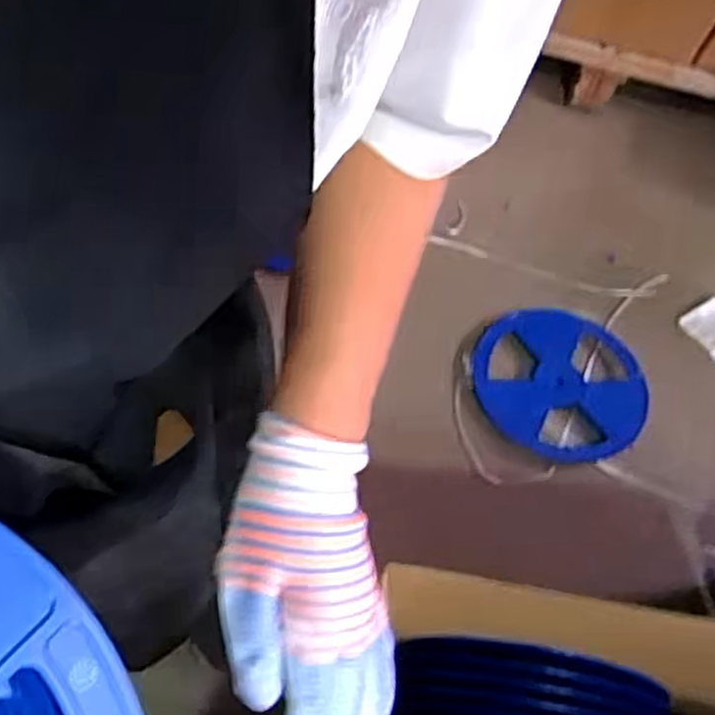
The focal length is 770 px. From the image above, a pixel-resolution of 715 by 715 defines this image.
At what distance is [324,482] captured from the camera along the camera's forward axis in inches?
14.80

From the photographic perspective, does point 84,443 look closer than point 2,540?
No

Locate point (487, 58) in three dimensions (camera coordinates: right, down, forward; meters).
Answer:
(0.048, -0.114, 0.322)

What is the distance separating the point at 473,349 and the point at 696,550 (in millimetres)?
505

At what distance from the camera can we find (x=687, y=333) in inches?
66.35

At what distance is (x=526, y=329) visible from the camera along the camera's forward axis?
1.52 metres

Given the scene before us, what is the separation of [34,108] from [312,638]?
0.822 feet

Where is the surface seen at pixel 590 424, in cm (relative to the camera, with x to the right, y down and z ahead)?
(41.1, 13.2, 146.6)

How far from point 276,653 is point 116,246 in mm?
211

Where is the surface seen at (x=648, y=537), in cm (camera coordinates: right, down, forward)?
(47.2, 31.0, 133.8)

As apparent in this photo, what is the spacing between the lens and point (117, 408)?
1.285ft

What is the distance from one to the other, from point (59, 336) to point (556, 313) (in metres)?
1.42

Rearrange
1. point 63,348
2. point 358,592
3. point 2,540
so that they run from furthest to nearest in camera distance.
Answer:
point 358,592
point 2,540
point 63,348

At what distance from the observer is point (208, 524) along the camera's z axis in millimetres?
587

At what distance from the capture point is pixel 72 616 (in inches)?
11.76

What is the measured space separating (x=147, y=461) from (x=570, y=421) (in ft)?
3.75

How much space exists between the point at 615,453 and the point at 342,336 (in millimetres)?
1187

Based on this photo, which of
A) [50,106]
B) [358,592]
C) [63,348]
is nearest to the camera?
[50,106]

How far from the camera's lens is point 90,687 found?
297mm

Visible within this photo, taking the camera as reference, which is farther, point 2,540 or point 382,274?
point 382,274

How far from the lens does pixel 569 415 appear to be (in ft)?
4.79

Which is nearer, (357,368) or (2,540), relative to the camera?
(2,540)

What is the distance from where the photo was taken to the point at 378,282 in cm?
37.5
